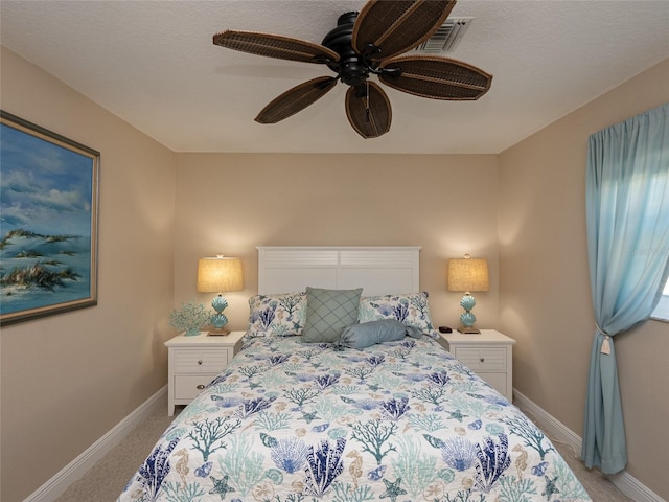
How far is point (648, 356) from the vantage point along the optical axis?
79.4 inches

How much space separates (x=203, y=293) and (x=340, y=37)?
292cm

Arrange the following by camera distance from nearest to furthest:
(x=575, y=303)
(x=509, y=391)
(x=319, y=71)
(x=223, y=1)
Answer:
(x=223, y=1) → (x=319, y=71) → (x=575, y=303) → (x=509, y=391)

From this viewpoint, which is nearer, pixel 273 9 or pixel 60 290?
pixel 273 9

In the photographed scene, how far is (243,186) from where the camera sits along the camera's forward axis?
3686 millimetres

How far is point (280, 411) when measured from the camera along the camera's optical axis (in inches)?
62.9

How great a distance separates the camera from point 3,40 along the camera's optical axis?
1791 millimetres

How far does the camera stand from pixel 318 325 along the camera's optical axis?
9.16 feet

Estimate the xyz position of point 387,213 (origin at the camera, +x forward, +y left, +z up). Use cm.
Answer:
(372, -56, 39)

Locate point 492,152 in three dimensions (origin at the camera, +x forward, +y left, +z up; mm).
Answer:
(3664, -1644, 1025)

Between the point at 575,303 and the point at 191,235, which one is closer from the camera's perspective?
the point at 575,303

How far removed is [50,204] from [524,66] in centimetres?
288

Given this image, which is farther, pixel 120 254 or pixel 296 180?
pixel 296 180

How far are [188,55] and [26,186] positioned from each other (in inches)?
44.9

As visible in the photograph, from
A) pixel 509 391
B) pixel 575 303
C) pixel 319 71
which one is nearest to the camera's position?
pixel 319 71

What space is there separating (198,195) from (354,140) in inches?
67.7

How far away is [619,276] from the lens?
2156mm

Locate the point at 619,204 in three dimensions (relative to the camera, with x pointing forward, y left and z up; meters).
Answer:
(2.16, -1.74, 0.28)

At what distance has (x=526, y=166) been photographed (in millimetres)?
3217

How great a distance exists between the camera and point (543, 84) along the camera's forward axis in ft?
7.33

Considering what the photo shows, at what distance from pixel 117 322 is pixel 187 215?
1326 mm

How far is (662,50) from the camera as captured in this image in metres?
1.86

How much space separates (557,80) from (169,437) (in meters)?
2.83
